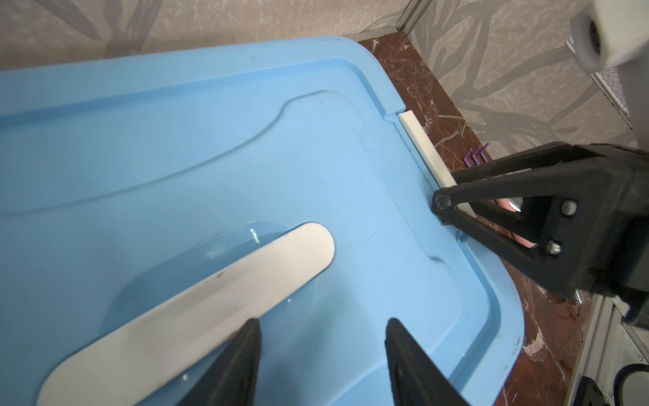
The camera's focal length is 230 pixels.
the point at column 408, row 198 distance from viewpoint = 15.5 centimeters
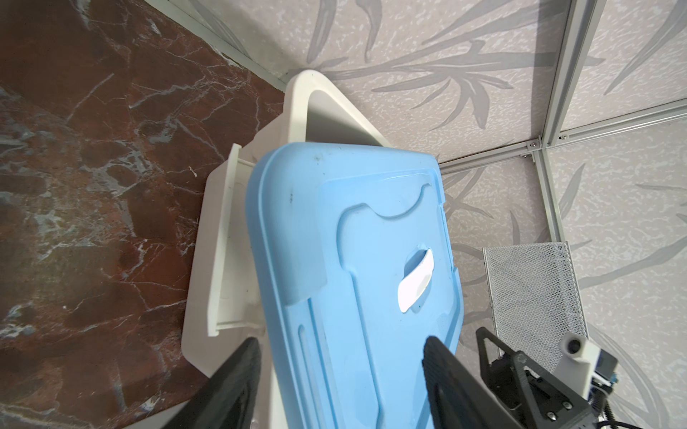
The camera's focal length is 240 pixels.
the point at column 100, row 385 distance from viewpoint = 18.5 centimeters
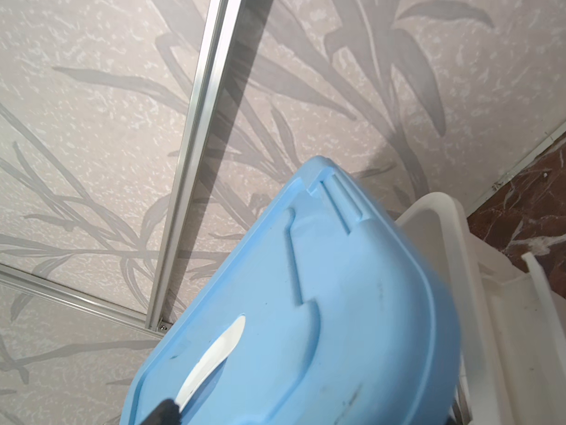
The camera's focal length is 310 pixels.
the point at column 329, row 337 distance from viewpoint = 12.5 centimeters
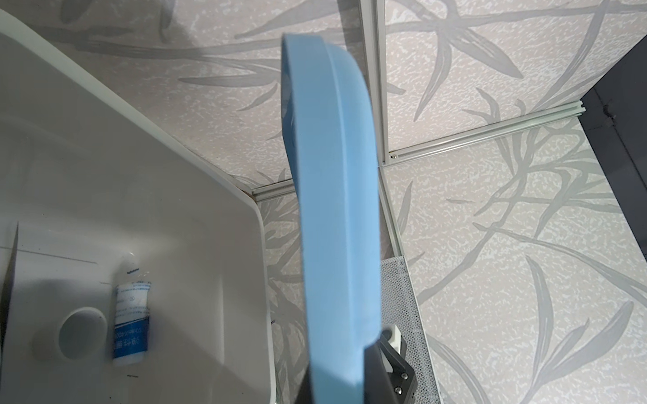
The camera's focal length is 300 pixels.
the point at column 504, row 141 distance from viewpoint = 81.3 centimeters
